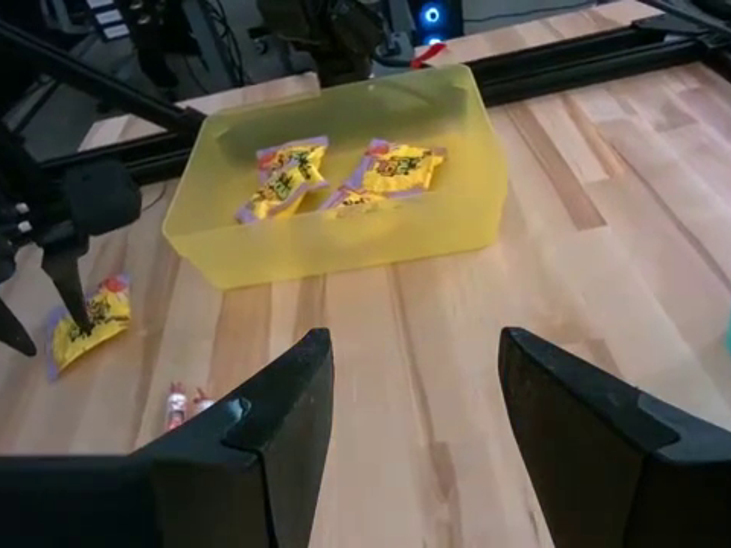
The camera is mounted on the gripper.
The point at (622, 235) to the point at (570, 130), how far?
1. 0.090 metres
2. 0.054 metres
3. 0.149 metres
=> 3
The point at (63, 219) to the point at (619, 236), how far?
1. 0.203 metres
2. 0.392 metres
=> 2
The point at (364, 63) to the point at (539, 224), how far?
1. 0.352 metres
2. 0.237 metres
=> 2
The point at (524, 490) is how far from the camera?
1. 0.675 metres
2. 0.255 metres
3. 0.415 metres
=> 2
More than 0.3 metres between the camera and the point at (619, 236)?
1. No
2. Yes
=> 2
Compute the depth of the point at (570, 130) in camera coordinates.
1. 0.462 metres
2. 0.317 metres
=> 1
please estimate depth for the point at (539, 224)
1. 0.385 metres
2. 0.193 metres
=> 1
